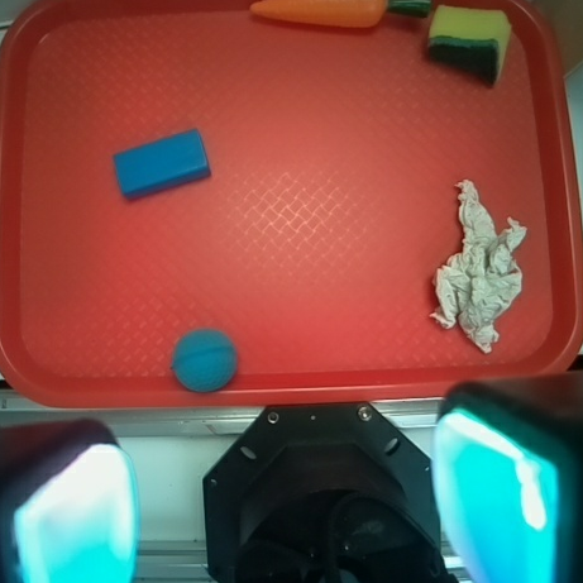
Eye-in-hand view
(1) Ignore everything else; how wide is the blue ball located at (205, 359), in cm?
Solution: 4.2
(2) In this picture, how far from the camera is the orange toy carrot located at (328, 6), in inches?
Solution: 11.7
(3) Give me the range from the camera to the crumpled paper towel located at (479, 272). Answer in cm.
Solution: 27.8
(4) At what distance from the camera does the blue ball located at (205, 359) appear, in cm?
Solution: 26.5
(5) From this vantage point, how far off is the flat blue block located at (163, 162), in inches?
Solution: 11.5
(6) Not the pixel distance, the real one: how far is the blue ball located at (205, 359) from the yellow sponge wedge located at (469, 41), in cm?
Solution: 29.7
